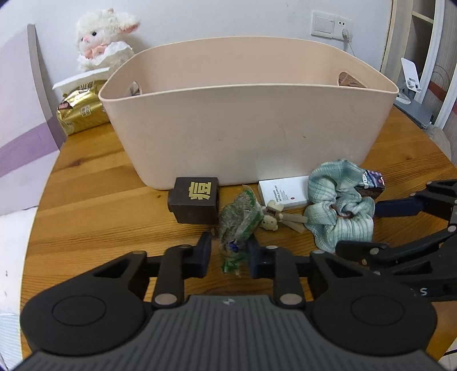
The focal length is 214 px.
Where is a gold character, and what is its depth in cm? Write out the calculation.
Location: (200, 191)
Endpoints: (188, 190), (210, 191)
Apparent size = √((210 − 188)² + (191 − 190)²) = 22 px
Physical size ≈ 1.9 cm
Depth = focal length × physical size ÷ apparent size = 214 × 1.9 ÷ 22 = 18.5 cm
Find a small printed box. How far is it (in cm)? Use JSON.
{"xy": [372, 184], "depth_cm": 19.2}
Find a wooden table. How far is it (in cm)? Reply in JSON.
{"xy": [94, 206], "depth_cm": 21.4}
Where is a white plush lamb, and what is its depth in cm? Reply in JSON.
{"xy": [103, 40], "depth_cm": 30.4}
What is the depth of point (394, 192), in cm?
21.0
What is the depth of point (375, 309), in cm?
4.6
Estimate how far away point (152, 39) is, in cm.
42.0
